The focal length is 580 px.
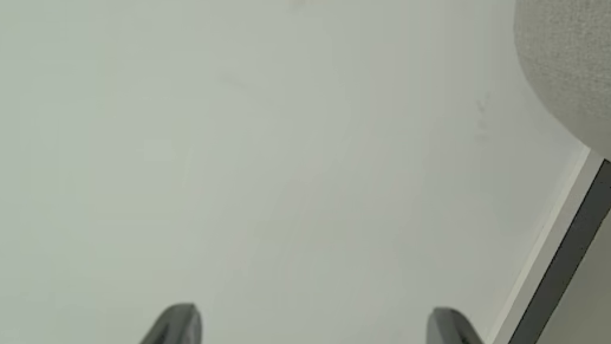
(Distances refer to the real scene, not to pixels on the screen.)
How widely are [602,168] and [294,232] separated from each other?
377 millimetres

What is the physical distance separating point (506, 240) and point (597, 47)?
45.5 cm

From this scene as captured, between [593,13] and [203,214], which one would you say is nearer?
[593,13]

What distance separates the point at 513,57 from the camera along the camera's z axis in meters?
0.658

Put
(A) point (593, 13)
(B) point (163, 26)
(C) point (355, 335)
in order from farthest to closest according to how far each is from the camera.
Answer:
1. (C) point (355, 335)
2. (B) point (163, 26)
3. (A) point (593, 13)

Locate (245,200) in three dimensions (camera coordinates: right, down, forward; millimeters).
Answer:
(-70, 33, 670)

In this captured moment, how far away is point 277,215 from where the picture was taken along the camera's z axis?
0.679 m

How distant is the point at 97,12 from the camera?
602 mm

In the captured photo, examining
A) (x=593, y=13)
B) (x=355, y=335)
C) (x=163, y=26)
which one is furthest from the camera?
(x=355, y=335)

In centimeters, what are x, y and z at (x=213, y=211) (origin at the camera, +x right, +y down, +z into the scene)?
(-10.7, 4.5, 66.9)

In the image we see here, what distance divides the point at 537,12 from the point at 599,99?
8.2cm

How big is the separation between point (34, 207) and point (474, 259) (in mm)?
524

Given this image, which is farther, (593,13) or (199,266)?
(199,266)

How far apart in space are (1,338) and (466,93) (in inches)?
24.46

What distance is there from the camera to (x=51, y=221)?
655 millimetres

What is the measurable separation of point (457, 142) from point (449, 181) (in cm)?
4.6

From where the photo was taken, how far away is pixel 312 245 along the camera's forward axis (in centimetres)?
69.4

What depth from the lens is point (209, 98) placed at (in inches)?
25.01

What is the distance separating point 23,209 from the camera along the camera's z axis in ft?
2.124

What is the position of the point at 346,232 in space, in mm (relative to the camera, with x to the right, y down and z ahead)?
(48, 72, 694)

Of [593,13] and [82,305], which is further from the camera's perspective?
[82,305]

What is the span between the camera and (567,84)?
346mm

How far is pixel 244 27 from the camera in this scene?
0.620 metres
